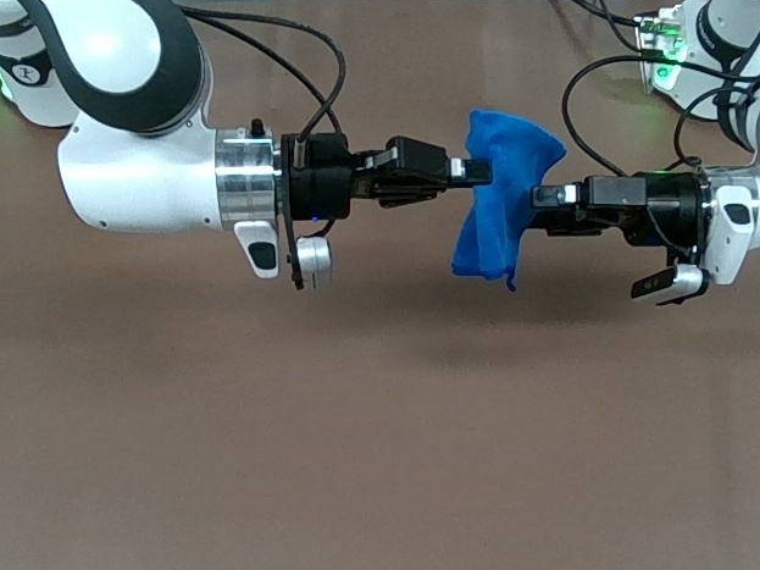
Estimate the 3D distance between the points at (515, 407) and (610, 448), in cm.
14.1
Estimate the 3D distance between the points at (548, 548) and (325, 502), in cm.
30.5
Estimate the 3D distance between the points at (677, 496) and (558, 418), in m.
0.188
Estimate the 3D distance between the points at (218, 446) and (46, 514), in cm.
24.8
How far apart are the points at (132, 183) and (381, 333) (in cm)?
57.2
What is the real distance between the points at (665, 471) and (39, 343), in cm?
91.7
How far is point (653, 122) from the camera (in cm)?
129.0
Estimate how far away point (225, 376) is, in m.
1.149
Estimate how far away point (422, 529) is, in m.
1.065
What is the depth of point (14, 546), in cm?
107.0
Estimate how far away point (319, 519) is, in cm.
107.5
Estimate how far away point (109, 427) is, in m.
1.126
